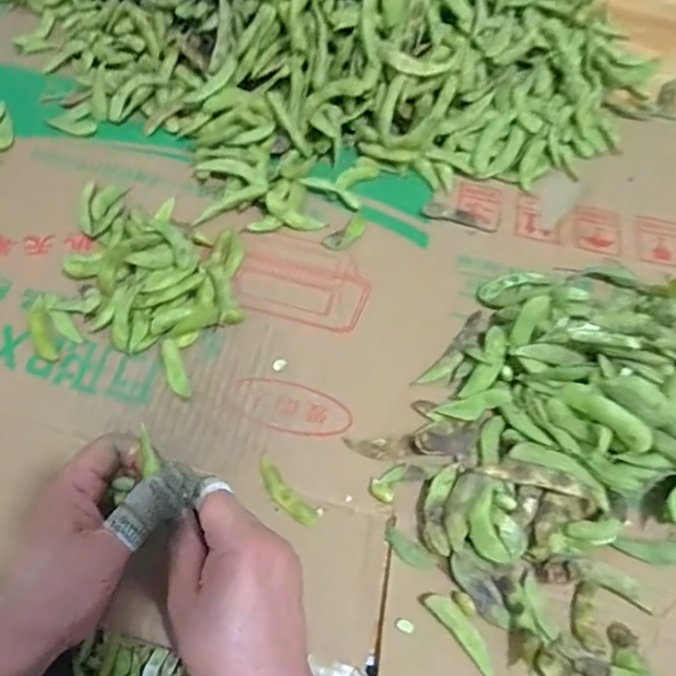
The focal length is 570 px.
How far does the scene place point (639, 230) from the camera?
1.914 feet

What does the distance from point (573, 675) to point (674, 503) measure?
0.434 feet

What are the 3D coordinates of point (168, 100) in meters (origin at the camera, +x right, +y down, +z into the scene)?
(-0.168, -0.225, 0.551)

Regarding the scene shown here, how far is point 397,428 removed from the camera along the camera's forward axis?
1.417 ft

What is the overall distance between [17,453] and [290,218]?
0.968 ft

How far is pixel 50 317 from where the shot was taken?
16.33 inches

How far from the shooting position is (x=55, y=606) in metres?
0.254

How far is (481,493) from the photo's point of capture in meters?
0.397

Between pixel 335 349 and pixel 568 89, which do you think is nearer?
pixel 335 349

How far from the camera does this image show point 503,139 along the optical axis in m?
0.589

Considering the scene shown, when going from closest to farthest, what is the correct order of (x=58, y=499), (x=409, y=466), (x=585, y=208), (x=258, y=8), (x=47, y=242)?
(x=58, y=499) < (x=409, y=466) < (x=47, y=242) < (x=258, y=8) < (x=585, y=208)

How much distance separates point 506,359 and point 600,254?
0.161 metres

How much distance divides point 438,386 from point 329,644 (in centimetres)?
20.5

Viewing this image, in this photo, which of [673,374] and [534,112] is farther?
[534,112]

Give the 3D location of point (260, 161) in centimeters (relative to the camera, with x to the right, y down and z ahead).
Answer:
(-7.6, -15.5, 52.8)

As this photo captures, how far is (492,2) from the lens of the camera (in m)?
0.558

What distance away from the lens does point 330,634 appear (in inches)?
13.54

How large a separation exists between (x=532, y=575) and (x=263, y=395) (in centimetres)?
21.4

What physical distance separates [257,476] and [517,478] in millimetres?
173

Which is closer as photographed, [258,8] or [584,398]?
[584,398]

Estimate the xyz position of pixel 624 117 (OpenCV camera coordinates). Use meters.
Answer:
(0.262, -0.206, 0.650)

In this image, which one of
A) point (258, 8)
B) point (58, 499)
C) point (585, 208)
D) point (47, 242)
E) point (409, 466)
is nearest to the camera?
point (58, 499)

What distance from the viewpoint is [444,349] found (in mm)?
477
